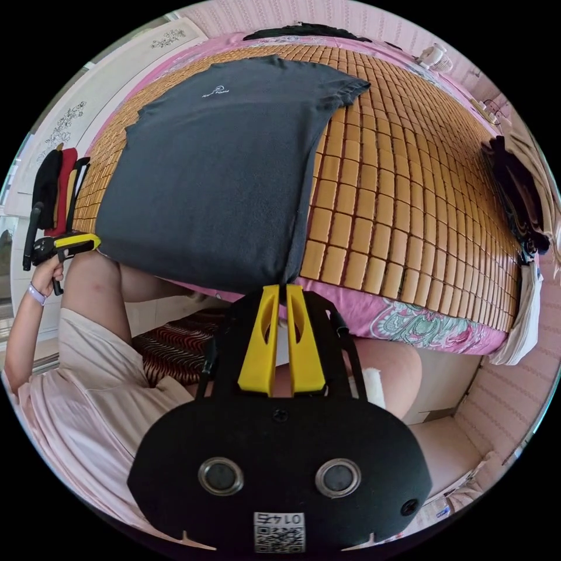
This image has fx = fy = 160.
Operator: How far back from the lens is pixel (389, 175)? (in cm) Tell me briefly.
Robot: Pixel (389, 175) has a depth from the camera of 16.3 centimeters.
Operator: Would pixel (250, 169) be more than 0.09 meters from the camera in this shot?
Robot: Yes
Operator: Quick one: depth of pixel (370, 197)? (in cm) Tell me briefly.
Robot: The camera is separated from pixel (370, 197) by 17.0 centimeters.
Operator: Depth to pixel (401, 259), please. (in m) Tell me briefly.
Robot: From the lens, pixel (401, 259) is about 0.167 meters away.
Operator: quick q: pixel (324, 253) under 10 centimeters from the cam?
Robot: No
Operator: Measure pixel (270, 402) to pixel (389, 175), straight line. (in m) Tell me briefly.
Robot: A straight line from pixel (270, 402) to pixel (389, 175) would be 0.271 meters long.
